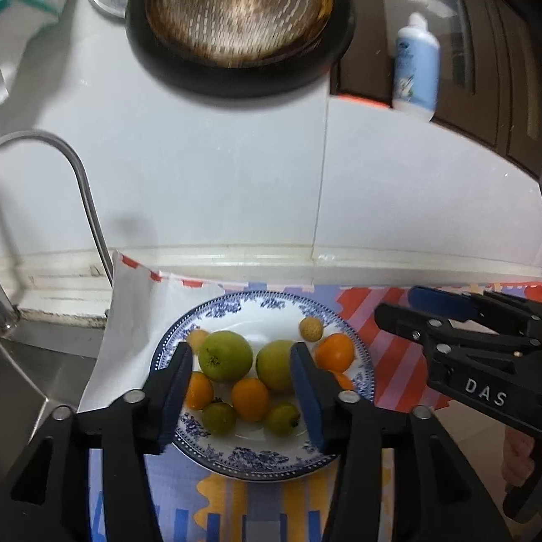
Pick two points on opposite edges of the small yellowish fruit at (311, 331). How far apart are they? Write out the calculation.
True span ≈ 2.8 cm
Edges: (311, 316), (311, 342)
Span in the image = 342 − 316 = 26 px
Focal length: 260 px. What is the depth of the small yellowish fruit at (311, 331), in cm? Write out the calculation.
Distance = focal length × true span ÷ span in the image = 260 × 2.8 ÷ 26 = 28.0 cm
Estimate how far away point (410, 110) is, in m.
0.21
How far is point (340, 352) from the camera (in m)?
0.22
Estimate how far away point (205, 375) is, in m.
0.22
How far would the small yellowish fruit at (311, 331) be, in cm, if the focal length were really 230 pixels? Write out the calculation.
Distance = focal length × true span ÷ span in the image = 230 × 2.8 ÷ 26 = 24.8 cm
